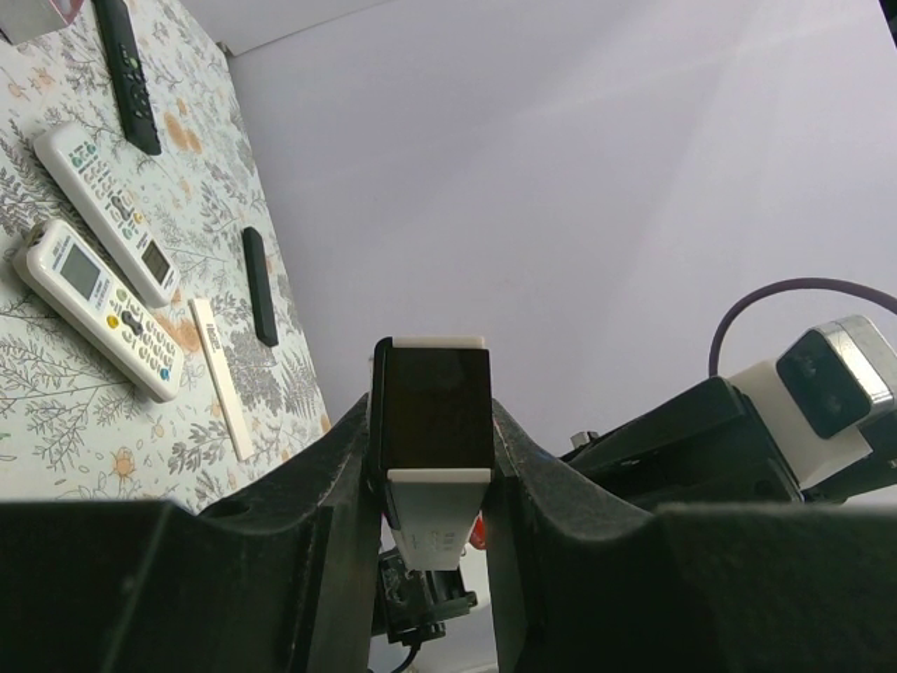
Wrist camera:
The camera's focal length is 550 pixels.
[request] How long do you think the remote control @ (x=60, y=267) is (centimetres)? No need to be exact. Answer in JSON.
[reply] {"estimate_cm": 13}
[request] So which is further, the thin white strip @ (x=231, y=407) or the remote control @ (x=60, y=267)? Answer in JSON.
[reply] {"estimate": "thin white strip"}
